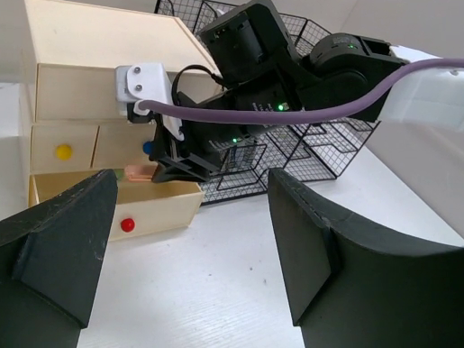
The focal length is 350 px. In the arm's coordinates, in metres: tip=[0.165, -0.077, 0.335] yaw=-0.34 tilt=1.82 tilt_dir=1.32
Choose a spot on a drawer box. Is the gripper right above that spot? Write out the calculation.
Drawer box: at (158, 206)
Spot straight below the gripper: below the picture
Gap right in the picture ≈ 0.027 m
Gap up in the picture ≈ 0.226 m
Picture right, in the arm's axes = (cos(yaw), sin(yaw)) = (cos(-0.34), sin(-0.34)) = (0.943, -0.333)
Picture up, in the arm's axes = (-sin(yaw), cos(yaw)) = (0.333, 0.943)
Move = gap right × picture right + gap up × picture up = 0.027 × (0.943, -0.333) + 0.226 × (0.333, 0.943) = (0.101, 0.204) m
Goal = tip + move = (0.165, -0.077) + (0.101, 0.204) = (0.266, 0.127) m
Length of the move = √(0.101² + 0.204²) = 0.228 m
Lined up (within 0.02 m)? 0.228 ≥ 0.02, so no
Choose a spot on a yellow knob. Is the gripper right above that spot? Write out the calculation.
Yellow knob: at (63, 151)
Spot straight below the gripper: below the picture
Gap right in the picture ≈ -0.106 m
Gap up in the picture ≈ 0.227 m
Picture right, in the arm's axes = (cos(yaw), sin(yaw)) = (cos(-0.34), sin(-0.34)) = (0.943, -0.333)
Picture up, in the arm's axes = (-sin(yaw), cos(yaw)) = (0.333, 0.943)
Move = gap right × picture right + gap up × picture up = -0.106 × (0.943, -0.333) + 0.227 × (0.333, 0.943) = (-0.024, 0.249) m
Goal = tip + move = (0.165, -0.077) + (-0.024, 0.249) = (0.141, 0.172) m
Length of the move = √((-0.024)² + 0.249²) = 0.250 m
Lined up (within 0.02 m)? 0.250 ≥ 0.02, so no
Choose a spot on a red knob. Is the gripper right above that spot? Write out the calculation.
Red knob: at (127, 224)
Spot straight below the gripper: below the picture
Gap right in the picture ≈ -0.007 m
Gap up in the picture ≈ 0.202 m
Picture right, in the arm's axes = (cos(yaw), sin(yaw)) = (cos(-0.34), sin(-0.34)) = (0.943, -0.333)
Picture up, in the arm's axes = (-sin(yaw), cos(yaw)) = (0.333, 0.943)
Move = gap right × picture right + gap up × picture up = -0.007 × (0.943, -0.333) + 0.202 × (0.333, 0.943) = (0.061, 0.193) m
Goal = tip + move = (0.165, -0.077) + (0.061, 0.193) = (0.226, 0.116) m
Length of the move = √(0.061² + 0.193²) = 0.202 m
Lined up (within 0.02 m)? 0.202 ≥ 0.02, so no
